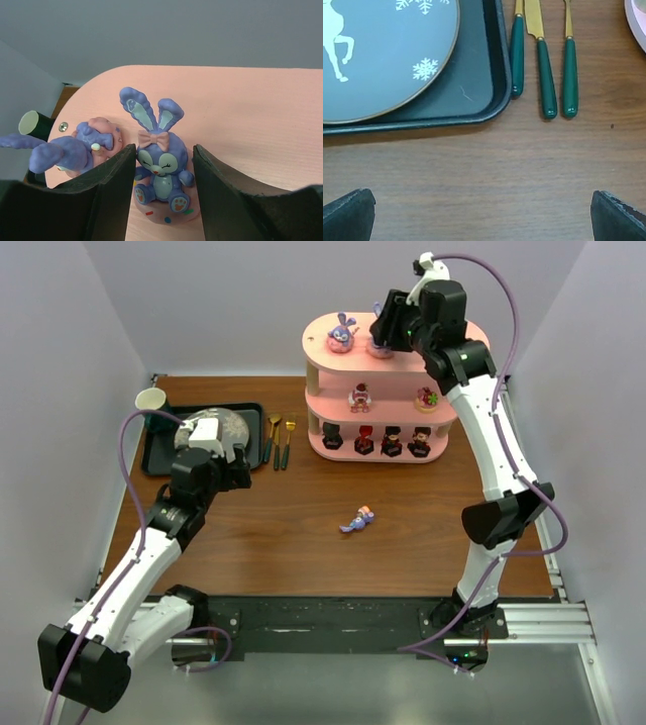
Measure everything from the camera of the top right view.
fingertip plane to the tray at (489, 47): 23.2 cm
